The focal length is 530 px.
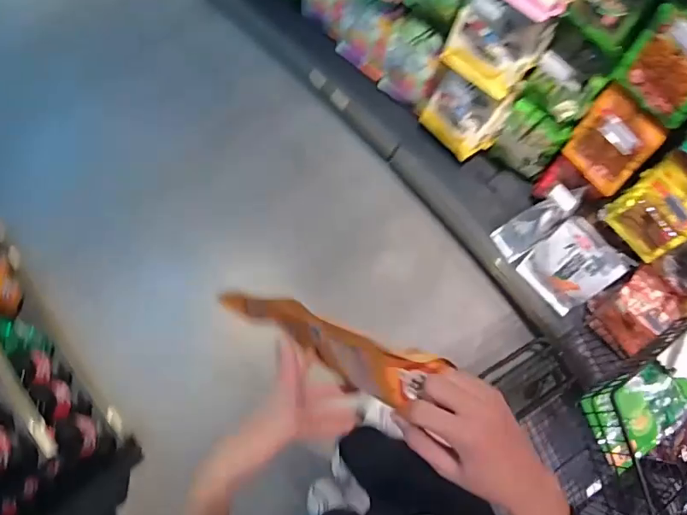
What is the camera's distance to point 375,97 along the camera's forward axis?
1.699 metres

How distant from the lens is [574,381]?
1.462 metres

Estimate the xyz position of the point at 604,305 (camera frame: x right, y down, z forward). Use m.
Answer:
(0.755, 0.123, 1.377)

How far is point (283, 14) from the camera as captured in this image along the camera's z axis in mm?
1760

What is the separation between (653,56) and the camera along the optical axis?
0.875 metres

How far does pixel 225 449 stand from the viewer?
393 millimetres

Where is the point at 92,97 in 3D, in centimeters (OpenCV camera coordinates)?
(-85.8, -58.1, 162.9)

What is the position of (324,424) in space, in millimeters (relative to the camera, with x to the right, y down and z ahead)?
(-18, 169, 514)

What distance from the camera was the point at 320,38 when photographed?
174.2cm

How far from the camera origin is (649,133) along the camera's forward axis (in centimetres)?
98.8

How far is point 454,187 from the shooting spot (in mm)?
1620

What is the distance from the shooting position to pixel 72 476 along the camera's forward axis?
1190 mm

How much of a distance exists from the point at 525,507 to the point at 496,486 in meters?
0.035
